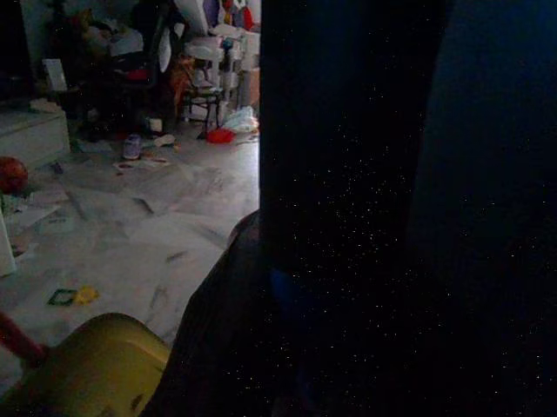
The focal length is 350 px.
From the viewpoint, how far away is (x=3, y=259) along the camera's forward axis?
1100 mm

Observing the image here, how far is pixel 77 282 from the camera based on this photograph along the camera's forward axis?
1.133m

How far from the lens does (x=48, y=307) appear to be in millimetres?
1035

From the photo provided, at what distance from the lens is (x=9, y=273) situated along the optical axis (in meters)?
1.121
